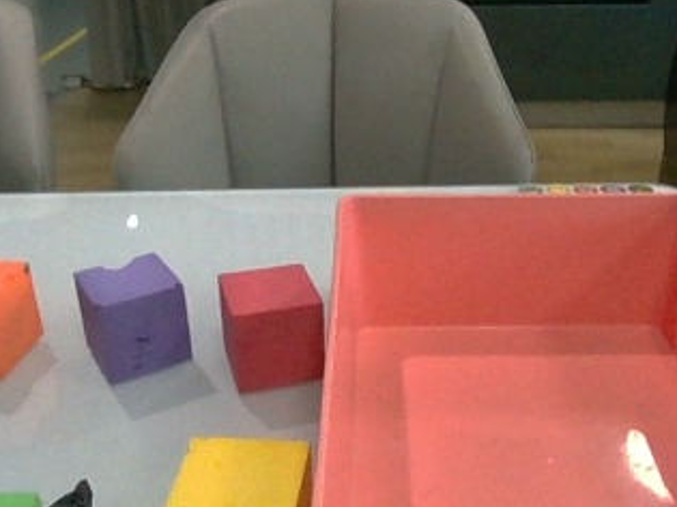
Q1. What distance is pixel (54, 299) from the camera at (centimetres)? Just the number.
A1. 68.8

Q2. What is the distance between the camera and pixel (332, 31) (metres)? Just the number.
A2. 1.073

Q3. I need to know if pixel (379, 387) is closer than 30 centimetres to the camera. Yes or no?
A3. No

